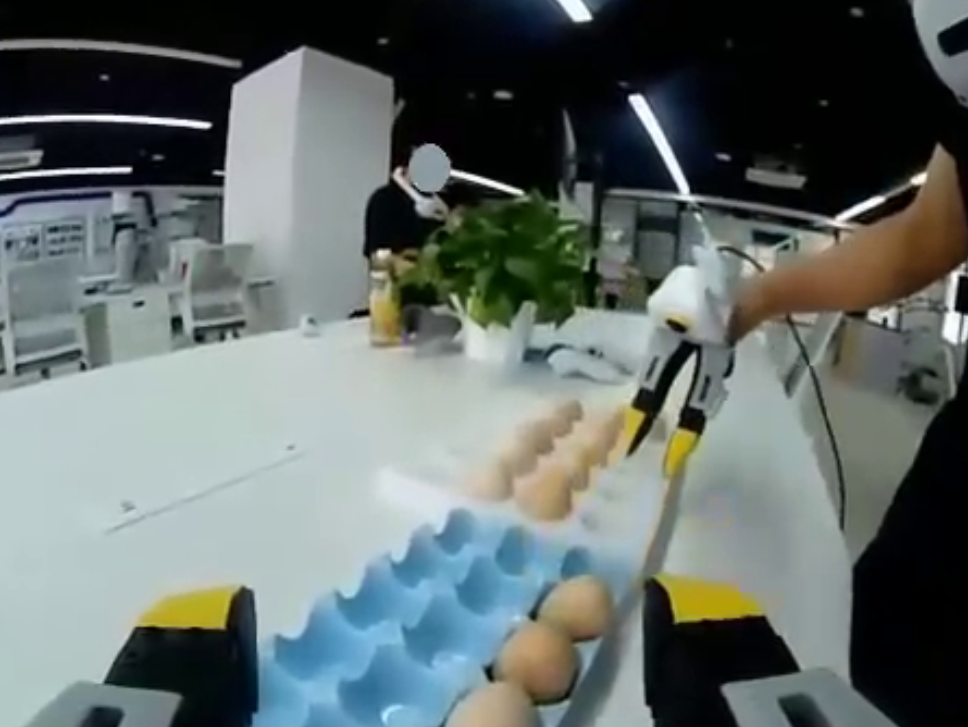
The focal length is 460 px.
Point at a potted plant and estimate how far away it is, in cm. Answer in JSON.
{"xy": [505, 262], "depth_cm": 78.2}
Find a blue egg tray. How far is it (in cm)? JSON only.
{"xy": [362, 691], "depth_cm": 18.1}
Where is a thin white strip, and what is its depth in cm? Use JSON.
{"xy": [90, 170], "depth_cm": 408.8}
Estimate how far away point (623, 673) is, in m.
0.218
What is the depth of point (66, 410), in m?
0.552
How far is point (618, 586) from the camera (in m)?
0.263
